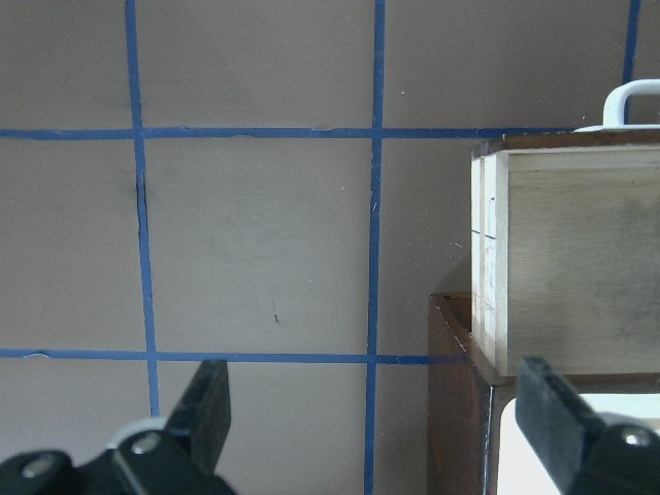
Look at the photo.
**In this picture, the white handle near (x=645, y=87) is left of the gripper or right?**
Right

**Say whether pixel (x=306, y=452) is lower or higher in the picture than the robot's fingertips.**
Lower

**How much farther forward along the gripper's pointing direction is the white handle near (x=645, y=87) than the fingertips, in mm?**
196 mm

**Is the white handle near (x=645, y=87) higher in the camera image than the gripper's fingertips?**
Yes

